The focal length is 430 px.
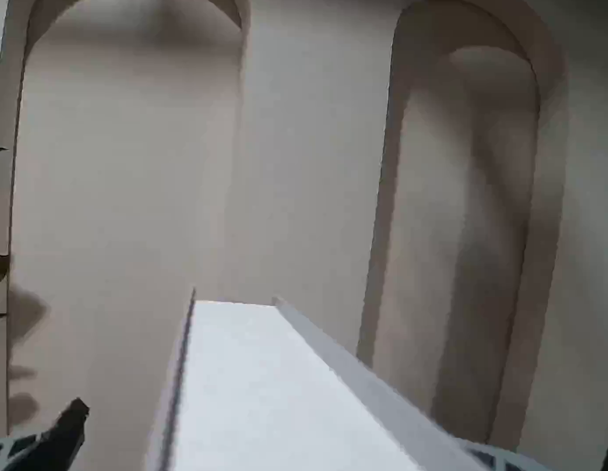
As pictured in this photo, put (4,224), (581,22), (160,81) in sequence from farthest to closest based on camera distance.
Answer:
1. (581,22)
2. (160,81)
3. (4,224)

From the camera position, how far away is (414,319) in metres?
1.789

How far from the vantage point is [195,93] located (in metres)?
1.571

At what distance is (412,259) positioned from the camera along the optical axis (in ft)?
5.867

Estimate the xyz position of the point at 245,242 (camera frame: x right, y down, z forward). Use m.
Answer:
(-0.187, 0.016, 1.424)

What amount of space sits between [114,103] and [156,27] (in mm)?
317

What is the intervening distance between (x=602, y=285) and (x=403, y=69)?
3.953 feet

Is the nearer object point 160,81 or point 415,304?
point 160,81

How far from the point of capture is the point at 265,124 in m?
1.443

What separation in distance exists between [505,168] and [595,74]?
557 mm

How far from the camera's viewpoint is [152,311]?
152.0 cm

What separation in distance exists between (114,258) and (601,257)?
1953mm

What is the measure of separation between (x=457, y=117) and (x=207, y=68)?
3.316ft

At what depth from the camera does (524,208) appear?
1915 mm

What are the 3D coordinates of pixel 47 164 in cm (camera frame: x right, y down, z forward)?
(-90.9, -28.1, 143.9)

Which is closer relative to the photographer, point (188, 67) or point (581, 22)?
point (188, 67)

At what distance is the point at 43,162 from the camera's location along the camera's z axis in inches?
56.51

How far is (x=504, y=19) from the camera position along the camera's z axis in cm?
185.3

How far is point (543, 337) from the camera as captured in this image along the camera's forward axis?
1709 mm

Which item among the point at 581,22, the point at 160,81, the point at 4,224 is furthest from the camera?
the point at 581,22

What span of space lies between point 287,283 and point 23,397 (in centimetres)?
111.3

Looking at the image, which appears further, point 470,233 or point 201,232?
point 470,233

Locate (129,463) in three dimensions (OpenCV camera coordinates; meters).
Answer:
(-0.673, 0.891, 1.481)
